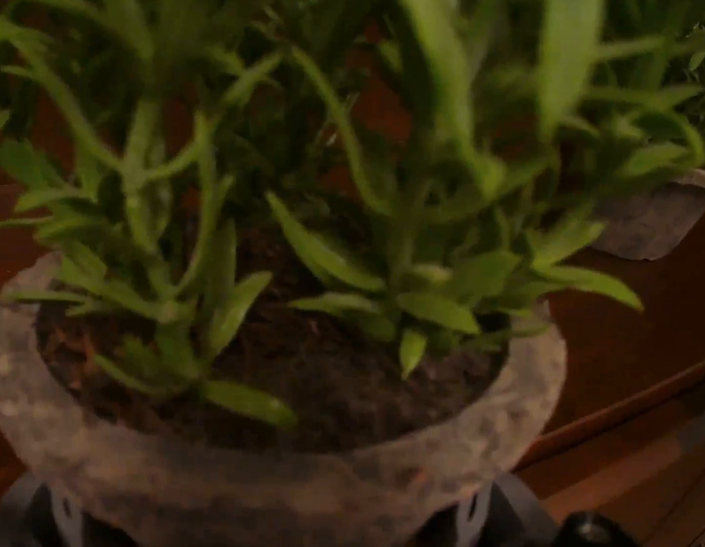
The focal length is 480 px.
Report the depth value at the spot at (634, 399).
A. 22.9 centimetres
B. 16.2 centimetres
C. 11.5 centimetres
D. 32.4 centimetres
B
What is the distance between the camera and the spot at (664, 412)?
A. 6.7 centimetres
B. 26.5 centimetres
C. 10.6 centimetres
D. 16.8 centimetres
D
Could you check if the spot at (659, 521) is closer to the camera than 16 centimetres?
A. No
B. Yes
A
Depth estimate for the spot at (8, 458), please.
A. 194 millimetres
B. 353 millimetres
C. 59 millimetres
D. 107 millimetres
D
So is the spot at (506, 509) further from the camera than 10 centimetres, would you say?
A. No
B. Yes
A
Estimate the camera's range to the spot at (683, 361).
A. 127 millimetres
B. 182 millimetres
B
